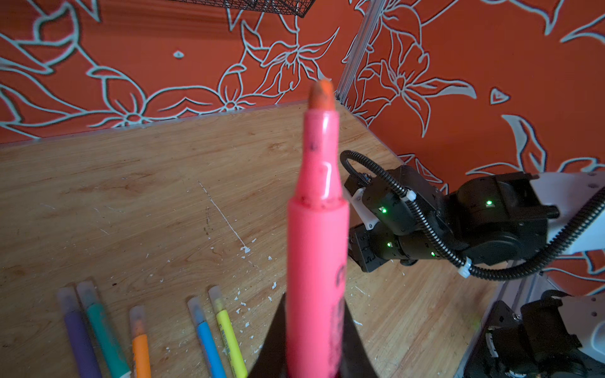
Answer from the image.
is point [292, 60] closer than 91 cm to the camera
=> yes
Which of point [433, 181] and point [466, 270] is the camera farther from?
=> point [433, 181]
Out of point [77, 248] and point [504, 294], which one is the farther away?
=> point [504, 294]
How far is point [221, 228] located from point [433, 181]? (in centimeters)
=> 66.8 cm
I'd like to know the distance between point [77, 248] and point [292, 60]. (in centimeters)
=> 63.0 cm
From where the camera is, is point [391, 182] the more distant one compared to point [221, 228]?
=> no
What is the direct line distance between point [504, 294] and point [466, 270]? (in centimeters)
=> 40.8 cm
